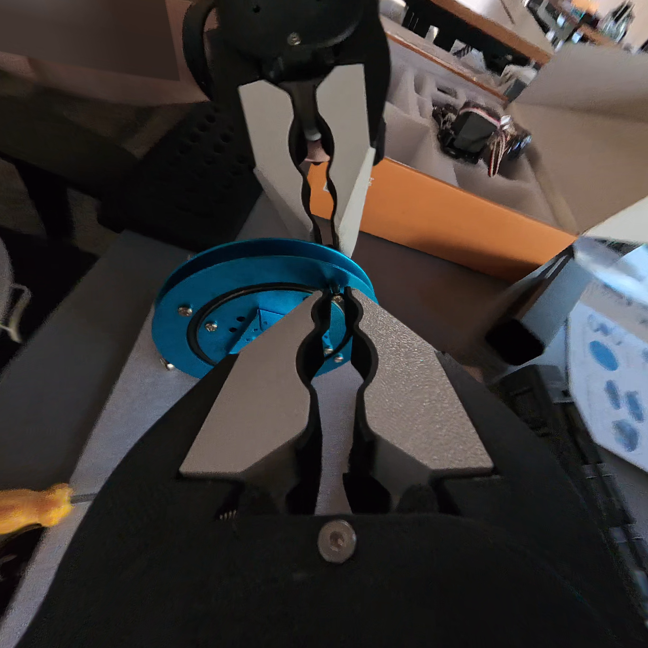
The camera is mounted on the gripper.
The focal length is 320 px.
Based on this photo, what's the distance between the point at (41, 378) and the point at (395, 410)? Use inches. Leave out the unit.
8.5

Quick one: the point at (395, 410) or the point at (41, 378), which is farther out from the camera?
point at (41, 378)

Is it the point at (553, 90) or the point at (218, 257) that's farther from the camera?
point at (553, 90)

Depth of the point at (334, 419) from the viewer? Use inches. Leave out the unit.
9.1

